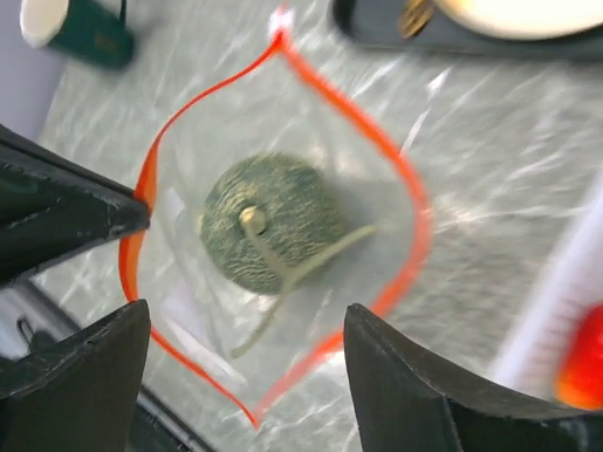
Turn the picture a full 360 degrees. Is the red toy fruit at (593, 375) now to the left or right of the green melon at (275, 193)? right
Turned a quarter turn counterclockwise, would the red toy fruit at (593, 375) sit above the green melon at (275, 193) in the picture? yes
